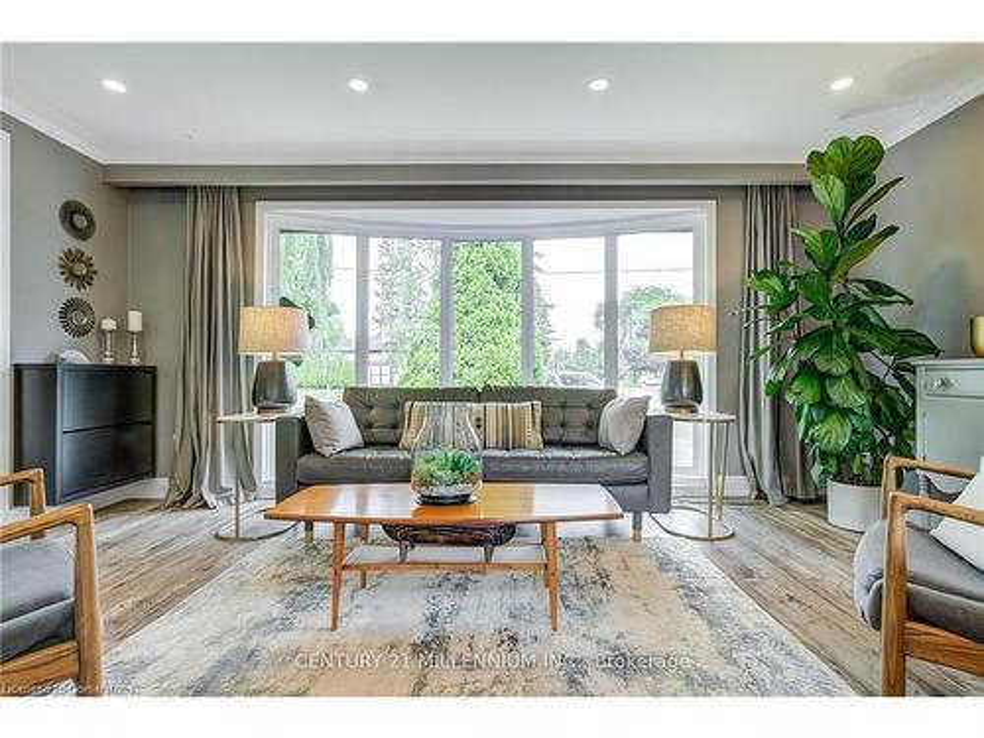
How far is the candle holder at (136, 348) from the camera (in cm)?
382.6
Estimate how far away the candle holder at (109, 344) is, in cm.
371.6
